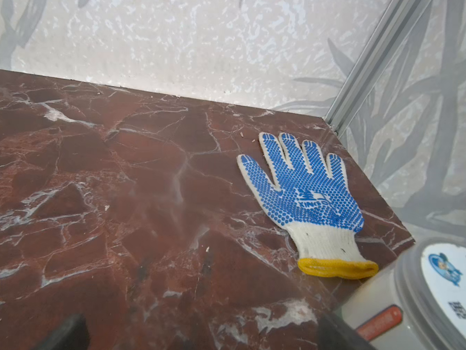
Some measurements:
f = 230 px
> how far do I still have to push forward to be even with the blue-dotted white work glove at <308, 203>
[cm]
17
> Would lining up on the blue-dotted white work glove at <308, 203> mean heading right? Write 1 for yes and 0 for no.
1
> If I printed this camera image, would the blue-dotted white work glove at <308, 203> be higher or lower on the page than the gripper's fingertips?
higher
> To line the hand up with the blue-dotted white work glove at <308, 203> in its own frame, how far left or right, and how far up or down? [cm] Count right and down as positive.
(13, 5)
